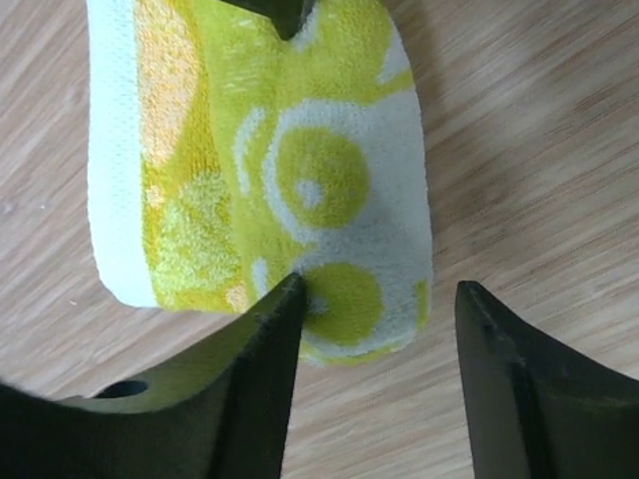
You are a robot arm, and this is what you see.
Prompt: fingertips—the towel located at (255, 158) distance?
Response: Approximately 5.0 cm

